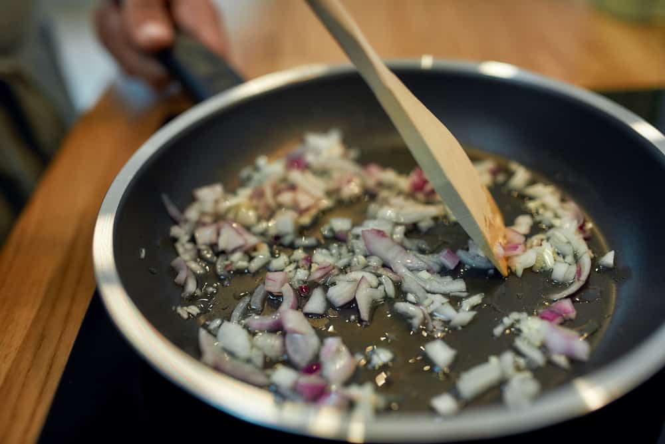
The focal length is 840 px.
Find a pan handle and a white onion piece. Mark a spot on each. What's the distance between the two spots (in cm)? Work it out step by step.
Pan handle: at (197, 67), depth ≈ 49.4 cm
White onion piece: at (229, 362), depth ≈ 35.9 cm
Gap across the image ≈ 15.4 cm
Depth gap = 49.4 − 35.9 = 13.5 cm
Distance = √(gap across the image² + depth gap²) = √(15.4² + 13.5²) = 20.5 cm
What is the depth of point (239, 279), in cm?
41.0
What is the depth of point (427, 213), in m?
0.436
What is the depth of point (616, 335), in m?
0.368
